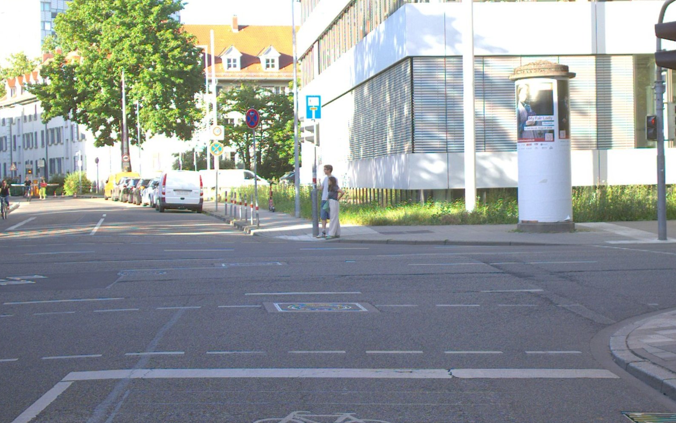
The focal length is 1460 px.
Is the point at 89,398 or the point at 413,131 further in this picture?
the point at 413,131

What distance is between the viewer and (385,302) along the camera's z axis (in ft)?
57.1

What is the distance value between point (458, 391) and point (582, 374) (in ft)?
4.38

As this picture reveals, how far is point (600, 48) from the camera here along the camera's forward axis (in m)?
47.3

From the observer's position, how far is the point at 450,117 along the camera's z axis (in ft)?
154

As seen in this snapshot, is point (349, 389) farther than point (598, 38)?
No

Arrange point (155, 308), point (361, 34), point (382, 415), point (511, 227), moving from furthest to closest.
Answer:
point (361, 34) > point (511, 227) > point (155, 308) > point (382, 415)

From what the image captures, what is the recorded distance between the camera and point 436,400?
33.4ft

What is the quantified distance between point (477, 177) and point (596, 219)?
778cm

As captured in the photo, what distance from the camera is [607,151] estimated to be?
47.4 metres

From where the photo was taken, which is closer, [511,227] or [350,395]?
[350,395]

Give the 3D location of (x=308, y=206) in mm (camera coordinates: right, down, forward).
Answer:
(-998, -166, 50026)

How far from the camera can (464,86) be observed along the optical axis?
47.1 meters

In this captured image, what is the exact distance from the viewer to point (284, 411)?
962 cm

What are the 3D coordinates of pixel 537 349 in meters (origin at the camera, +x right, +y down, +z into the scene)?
(1.82, 1.24, 13.24)

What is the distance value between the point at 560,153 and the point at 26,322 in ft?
72.6

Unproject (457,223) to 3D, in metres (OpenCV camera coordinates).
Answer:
(3.27, 0.34, 39.83)

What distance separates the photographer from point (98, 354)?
1287 cm

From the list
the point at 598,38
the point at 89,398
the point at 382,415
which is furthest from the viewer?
the point at 598,38

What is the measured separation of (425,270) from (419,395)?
1233 centimetres

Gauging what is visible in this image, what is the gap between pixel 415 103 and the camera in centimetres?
4915

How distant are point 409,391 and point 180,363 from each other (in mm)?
2279

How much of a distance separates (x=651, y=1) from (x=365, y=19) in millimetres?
19256
